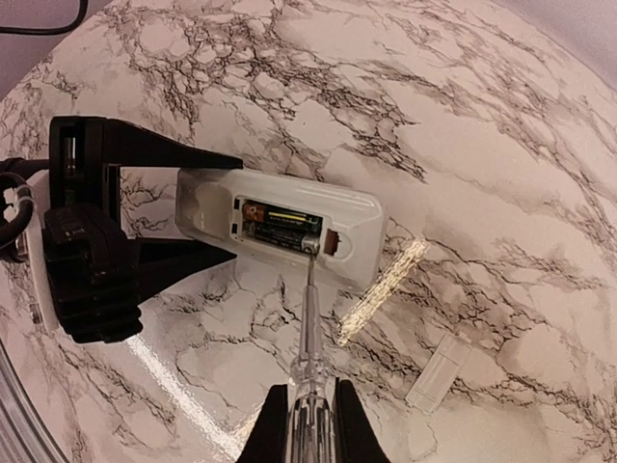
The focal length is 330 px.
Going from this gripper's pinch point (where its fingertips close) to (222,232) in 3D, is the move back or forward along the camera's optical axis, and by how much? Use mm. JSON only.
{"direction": "forward", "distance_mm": 89}

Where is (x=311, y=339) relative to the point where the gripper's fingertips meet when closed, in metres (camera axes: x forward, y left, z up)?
(0.014, -0.001, 0.014)

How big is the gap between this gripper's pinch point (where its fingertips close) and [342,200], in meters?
0.087

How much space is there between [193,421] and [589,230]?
1.192ft

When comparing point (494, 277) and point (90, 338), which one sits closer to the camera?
point (90, 338)

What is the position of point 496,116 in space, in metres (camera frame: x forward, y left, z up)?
(0.264, -0.185, 0.106)

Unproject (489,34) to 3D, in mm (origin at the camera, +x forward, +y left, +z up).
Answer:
(304, -223, 231)

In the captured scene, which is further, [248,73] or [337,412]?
[248,73]

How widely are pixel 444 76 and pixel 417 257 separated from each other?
187 millimetres

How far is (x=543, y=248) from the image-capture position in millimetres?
221

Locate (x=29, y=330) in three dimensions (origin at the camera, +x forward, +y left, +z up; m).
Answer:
(0.228, 0.253, -0.094)

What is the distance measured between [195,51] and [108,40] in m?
0.163

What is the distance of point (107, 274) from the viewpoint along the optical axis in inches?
2.98

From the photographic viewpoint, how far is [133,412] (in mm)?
203

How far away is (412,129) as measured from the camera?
263 millimetres

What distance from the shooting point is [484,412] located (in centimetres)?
18.7

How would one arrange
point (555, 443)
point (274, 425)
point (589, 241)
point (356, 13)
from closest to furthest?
point (274, 425)
point (555, 443)
point (589, 241)
point (356, 13)

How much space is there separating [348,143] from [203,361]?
0.657ft

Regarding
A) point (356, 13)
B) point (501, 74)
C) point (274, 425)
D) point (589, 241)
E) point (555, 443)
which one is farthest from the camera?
point (356, 13)

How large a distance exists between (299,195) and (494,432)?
21.6 centimetres

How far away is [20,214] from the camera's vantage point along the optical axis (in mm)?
75

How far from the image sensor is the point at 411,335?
211mm

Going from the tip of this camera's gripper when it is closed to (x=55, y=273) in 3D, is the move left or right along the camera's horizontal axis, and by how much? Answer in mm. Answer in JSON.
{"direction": "left", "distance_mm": 70}

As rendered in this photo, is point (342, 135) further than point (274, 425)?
Yes

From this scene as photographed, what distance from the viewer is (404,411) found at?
19.4cm

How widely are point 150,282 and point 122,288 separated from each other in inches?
3.51

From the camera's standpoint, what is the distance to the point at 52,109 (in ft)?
1.041
